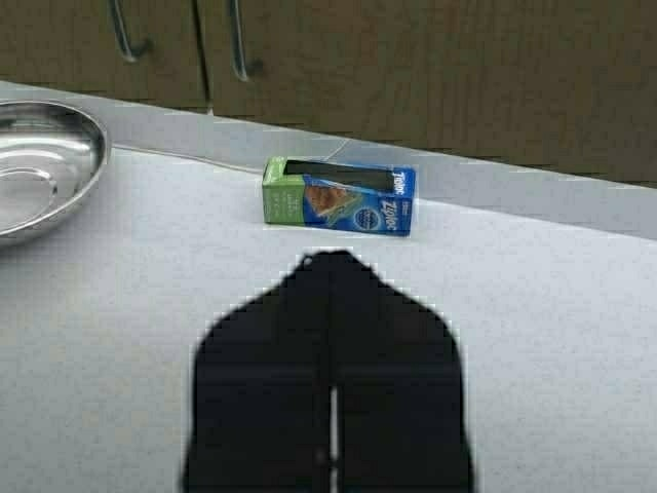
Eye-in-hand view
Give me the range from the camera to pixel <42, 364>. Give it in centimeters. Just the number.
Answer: 63.4
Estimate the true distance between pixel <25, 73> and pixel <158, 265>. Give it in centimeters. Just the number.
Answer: 32.9
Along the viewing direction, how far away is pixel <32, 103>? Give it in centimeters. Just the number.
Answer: 83.1
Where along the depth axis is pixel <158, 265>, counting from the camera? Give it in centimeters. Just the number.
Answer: 72.8
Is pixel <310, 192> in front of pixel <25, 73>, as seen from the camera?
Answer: no
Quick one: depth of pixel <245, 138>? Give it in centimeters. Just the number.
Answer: 80.2
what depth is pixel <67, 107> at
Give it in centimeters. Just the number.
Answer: 82.8
